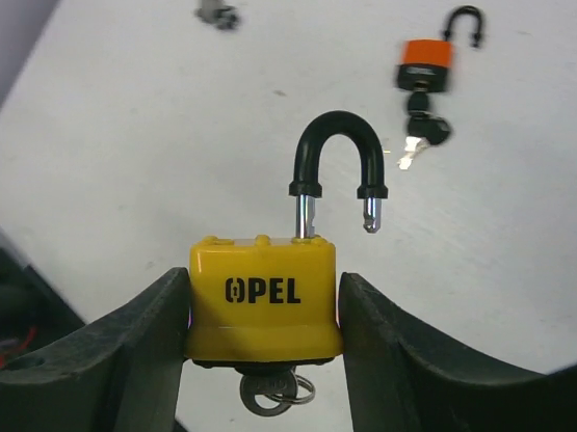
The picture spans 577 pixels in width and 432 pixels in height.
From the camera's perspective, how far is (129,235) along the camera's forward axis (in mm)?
524

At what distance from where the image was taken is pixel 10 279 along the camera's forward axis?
0.565 m

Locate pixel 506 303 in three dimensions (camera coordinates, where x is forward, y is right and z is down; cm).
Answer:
(37.3, 17.9, 7.2)

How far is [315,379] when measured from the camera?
1.376 feet

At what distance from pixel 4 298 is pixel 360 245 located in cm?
41.0

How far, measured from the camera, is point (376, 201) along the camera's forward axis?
6.11 inches

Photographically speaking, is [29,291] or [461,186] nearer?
[461,186]

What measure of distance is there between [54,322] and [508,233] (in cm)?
50.9

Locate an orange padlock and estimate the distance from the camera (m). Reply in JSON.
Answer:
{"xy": [426, 64], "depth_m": 0.403}

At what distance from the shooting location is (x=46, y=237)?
0.573 meters

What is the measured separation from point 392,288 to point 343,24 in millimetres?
269

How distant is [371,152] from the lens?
15.2 centimetres

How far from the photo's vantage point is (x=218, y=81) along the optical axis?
50.9cm

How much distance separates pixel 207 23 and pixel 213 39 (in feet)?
0.082

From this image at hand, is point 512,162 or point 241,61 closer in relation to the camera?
point 512,162

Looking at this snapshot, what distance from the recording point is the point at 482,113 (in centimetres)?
40.2

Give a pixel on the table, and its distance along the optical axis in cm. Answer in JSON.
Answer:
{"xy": [564, 236], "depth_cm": 36.5}

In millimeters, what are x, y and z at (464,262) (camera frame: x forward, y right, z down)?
(389, 150, 40)

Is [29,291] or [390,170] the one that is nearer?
[390,170]
